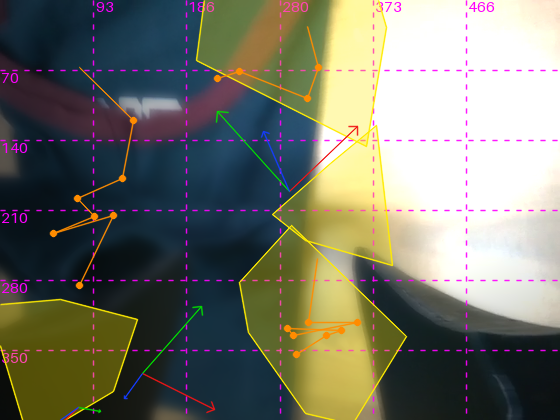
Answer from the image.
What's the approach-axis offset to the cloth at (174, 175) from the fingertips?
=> Approximately 0.094 metres.
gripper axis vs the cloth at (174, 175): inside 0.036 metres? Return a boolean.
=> False
